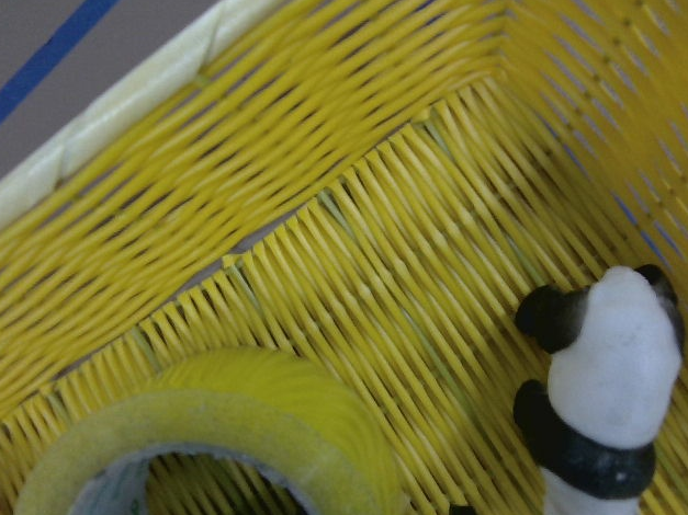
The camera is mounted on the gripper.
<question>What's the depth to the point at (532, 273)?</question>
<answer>17.1 centimeters</answer>
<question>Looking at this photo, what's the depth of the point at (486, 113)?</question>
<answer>17.0 centimeters</answer>
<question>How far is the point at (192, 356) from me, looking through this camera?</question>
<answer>17.3 centimeters</answer>
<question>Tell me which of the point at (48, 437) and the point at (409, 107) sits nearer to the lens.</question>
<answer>the point at (409, 107)</answer>
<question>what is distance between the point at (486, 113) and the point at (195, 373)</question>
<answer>12.6 centimeters</answer>
